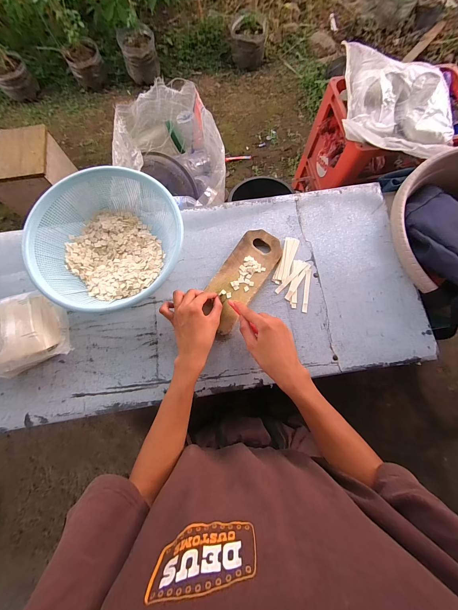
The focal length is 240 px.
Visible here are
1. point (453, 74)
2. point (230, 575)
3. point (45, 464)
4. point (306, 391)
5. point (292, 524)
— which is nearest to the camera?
point (230, 575)

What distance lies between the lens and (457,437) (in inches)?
48.56

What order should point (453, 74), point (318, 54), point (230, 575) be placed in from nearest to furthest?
point (230, 575), point (453, 74), point (318, 54)

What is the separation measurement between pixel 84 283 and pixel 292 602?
53.2cm

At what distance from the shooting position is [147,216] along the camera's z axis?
1.759 ft

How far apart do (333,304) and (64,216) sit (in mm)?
580

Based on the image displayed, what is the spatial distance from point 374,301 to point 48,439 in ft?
4.82

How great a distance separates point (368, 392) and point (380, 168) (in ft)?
3.19

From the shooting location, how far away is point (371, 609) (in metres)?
0.18

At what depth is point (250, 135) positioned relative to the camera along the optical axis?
165.3 centimetres

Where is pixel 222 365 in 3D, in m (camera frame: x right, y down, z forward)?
(-0.012, 0.116, 0.487)

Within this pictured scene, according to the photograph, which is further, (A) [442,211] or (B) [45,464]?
(B) [45,464]

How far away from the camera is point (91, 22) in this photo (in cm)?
171.1

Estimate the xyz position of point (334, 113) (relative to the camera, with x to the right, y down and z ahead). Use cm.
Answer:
(31.3, -57.0, 69.6)

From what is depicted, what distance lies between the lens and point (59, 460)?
1152 millimetres

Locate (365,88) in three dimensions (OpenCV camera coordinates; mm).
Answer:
(351, -559, 603)

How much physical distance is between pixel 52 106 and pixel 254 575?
272.1 cm

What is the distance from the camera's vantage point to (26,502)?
1.11 meters

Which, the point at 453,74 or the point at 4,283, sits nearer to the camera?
the point at 4,283

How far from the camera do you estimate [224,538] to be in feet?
0.76

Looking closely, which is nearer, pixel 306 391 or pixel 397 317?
pixel 306 391

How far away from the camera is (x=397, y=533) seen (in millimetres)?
261

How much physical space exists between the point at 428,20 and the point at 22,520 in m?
3.40
